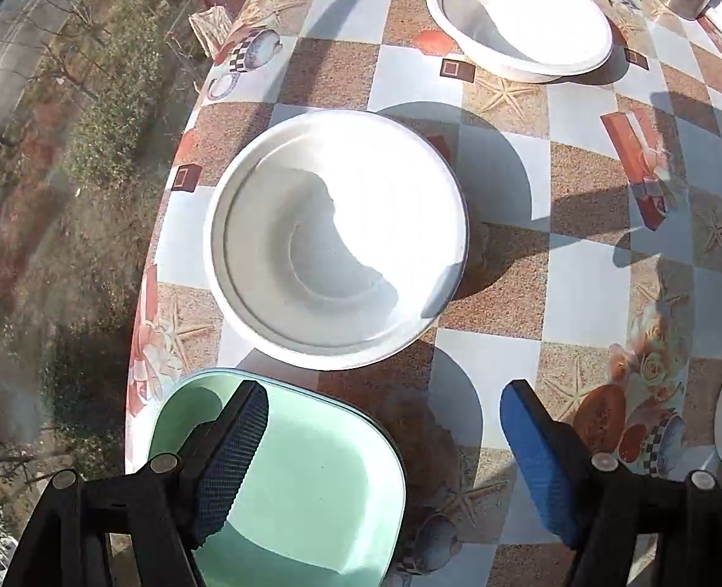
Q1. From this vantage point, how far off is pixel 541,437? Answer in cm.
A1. 7.7 centimeters

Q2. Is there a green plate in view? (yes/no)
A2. yes

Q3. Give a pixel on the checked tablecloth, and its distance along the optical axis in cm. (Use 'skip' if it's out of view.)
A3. 589,274, 21.3 centimeters

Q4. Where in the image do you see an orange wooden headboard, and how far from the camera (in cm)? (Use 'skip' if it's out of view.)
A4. skip

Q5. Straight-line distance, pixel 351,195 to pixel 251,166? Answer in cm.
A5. 6.3 centimeters

